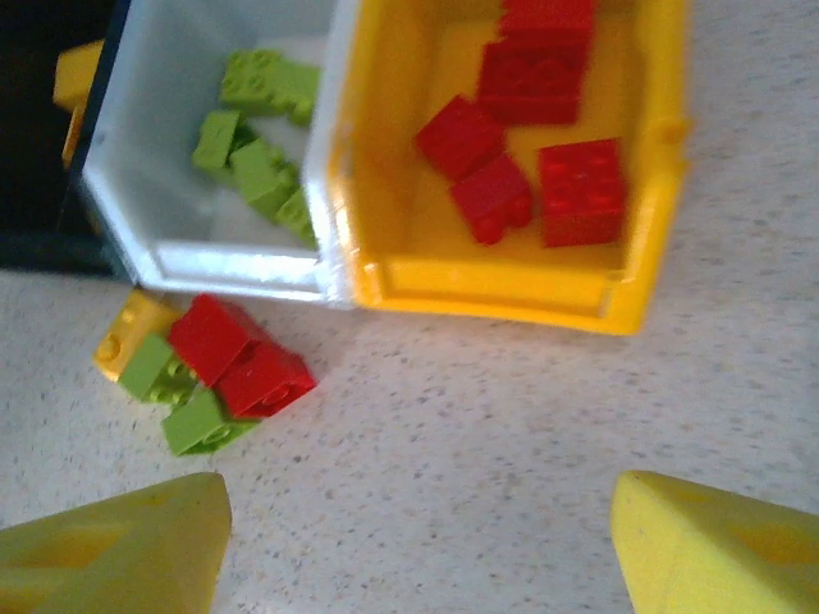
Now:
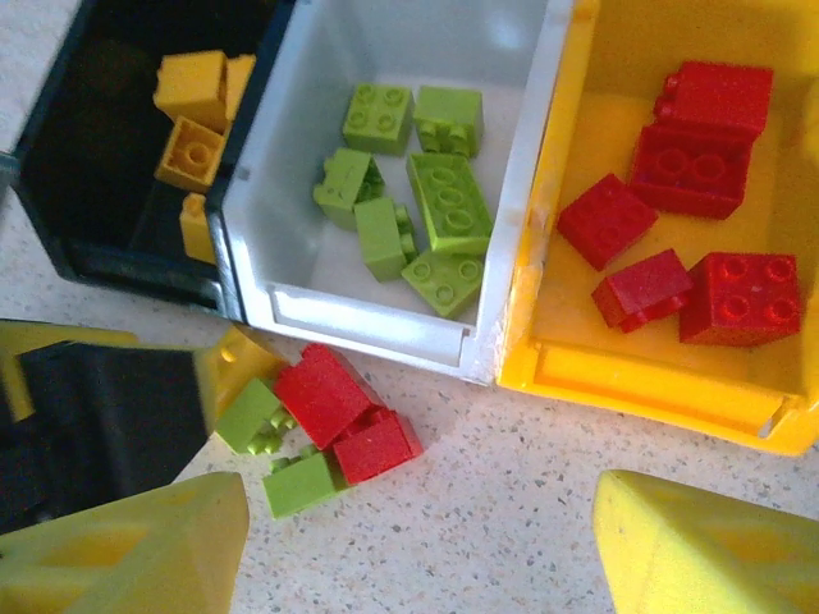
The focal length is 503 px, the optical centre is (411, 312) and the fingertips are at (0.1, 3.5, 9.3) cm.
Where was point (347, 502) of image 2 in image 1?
[252, 440]
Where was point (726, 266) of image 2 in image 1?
[551, 159]
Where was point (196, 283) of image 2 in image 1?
[96, 253]
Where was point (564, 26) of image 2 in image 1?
out of view
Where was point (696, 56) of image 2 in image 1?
out of view
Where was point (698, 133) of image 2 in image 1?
[534, 42]
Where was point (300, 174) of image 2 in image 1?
[174, 140]
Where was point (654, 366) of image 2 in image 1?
[487, 262]
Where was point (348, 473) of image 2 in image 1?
[233, 406]
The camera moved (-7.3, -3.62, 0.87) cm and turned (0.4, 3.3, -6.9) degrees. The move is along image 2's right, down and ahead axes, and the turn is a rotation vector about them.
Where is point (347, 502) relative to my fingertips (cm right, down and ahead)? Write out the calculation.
In image 1: (252, 440)
Lens distortion: small
Without the rotation = (252, 440) rotated by (-0.4, -3.3, 6.9) degrees = (204, 424)
Parallax in x = 204 − 347 = -143 px
Pixels from centre = 204 − 411 = -207 px
Depth = (focal length × move right − pixels from centre × move ahead) / parallax = (503 × (-7.3) − (-207) × 0.87) / (-143) = (-3671.9 − (-180.09)) / (-143) = -3491.81 / (-143) = 24.4 cm
Right of the camera = (x − centre x) × depth / focal length = (347 − 411) × 24.4 / 503 = -3.1 cm
Down from the camera = (y − centre y) × depth / focal length = (502 − 312) × 24.4 / 503 = 9.2 cm
Offset = (right, down, depth) − fingertips = (-3.1, 9.2, 24.4) − (0.1, 3.5, 9.3) = (-3.2, 5.7, 15.1) cm
Between the fingers? no
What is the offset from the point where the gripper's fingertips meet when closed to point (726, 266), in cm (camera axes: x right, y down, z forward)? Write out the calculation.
In image 1: (551, 159)
Lens distortion: small
Without the rotation = (551, 159) rotated by (-0.4, -3.3, 6.9) degrees = (537, 181)
Parallax in x = 537 − 726 = -189 px
Pixels from centre = 537 − 411 = 126 px
Depth = (focal length × move right − pixels from centre × move ahead) / parallax = (503 × (-7.3) − 126 × 0.87) / (-189) = (-3671.9 − 109.62) / (-189) = -3781.52 / (-189) = 20.0 cm
Right of the camera ≈ 12.7 cm
Down from the camera ≈ -1.8 cm
Offset = (right, down, depth) − fingertips = (12.7, -1.8, 20.0) − (0.1, 3.5, 9.3) = (12.6, -5.3, 10.7) cm
Between the fingers? no
